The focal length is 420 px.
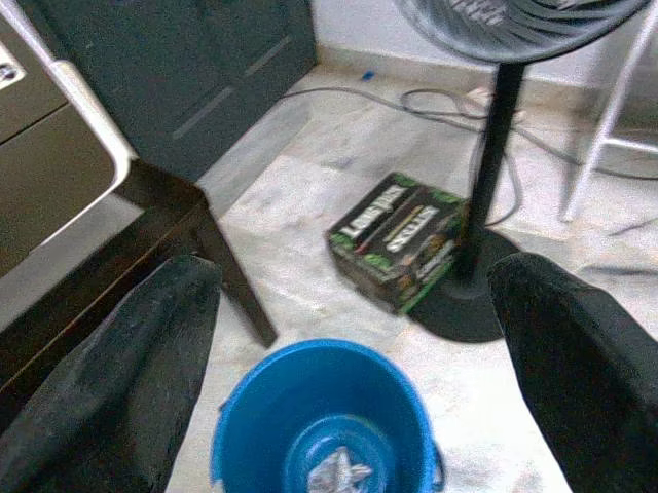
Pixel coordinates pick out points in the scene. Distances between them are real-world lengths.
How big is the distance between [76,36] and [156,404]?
3.186 ft

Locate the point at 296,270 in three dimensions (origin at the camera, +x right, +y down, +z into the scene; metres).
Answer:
(-0.071, 0.062, 0.948)

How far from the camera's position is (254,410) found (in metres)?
0.588

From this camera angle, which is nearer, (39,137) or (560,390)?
(560,390)

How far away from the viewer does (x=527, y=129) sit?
1096 millimetres

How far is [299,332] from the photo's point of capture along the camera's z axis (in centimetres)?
86.0

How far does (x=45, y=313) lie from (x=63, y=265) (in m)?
0.058

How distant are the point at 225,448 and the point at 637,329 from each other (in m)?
0.546

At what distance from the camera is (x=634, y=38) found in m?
0.940

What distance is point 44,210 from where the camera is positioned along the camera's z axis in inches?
14.75

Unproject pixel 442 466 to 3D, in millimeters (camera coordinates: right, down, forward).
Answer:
(154, 301, 563)

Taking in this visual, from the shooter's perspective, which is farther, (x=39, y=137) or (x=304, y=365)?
(x=304, y=365)

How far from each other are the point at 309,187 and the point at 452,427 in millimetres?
651

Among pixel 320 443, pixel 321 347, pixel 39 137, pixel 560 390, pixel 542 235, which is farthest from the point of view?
pixel 542 235

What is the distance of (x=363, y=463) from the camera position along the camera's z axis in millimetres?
693

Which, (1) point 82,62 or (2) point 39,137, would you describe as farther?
(1) point 82,62

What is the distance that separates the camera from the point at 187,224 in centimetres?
52.4

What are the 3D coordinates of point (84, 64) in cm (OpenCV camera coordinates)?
(-48.5, -35.8, 83.8)

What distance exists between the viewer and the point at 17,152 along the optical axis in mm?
351

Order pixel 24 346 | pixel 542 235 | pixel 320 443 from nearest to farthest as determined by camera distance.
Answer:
pixel 24 346 → pixel 320 443 → pixel 542 235

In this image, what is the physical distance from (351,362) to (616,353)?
1.826 feet

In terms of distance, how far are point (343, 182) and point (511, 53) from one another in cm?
72.1

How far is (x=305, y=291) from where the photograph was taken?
2.998 ft
